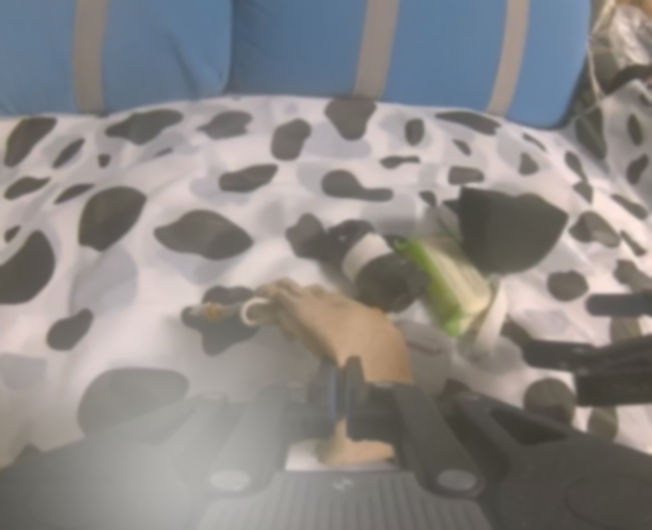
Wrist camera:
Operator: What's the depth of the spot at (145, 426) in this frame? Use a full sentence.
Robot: The camera is separated from the spot at (145, 426) by 3.0 inches.
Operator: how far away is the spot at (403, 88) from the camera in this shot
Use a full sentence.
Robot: The distance between the lens and the spot at (403, 88) is 19.8 inches.
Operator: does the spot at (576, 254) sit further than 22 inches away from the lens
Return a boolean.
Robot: False
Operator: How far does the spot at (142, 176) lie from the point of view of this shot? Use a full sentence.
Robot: From the lens, the spot at (142, 176) is about 13.4 inches away.
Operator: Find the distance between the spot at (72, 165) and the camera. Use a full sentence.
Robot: From where the picture was taken, the spot at (72, 165) is about 14.8 inches away.
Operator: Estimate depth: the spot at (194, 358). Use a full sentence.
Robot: From the viewpoint of this photo, the spot at (194, 358) is 9.8 inches away.
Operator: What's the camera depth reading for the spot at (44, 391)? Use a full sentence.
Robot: Seen from the camera, the spot at (44, 391) lies at a depth of 7.9 inches.
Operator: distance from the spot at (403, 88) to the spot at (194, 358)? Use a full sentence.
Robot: A straight line from the spot at (403, 88) to the spot at (194, 358) would be 17.9 inches long.
